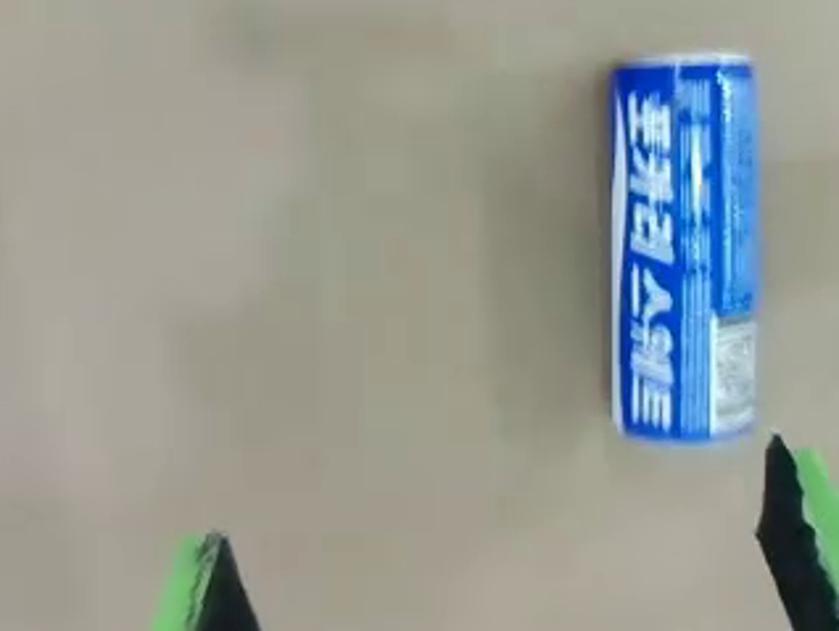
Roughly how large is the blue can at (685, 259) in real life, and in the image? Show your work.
Physical span ≈ 12.9 cm
Endpoints: (683, 56), (687, 442)
Span in pixels = √((687 - 683)² + (442 - 56)²) = 386 px
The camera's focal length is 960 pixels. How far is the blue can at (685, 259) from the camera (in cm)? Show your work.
Depth = focal length × physical span / span in pixels = 960 × 12.9 / 386 = 32.1 cm
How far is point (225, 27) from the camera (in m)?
0.321
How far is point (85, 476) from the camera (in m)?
0.330
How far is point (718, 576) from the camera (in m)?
0.380
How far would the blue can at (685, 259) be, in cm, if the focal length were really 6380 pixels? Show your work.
Depth = focal length × physical span / span in pixels = 6380 × 12.9 / 386 = 213.2 cm
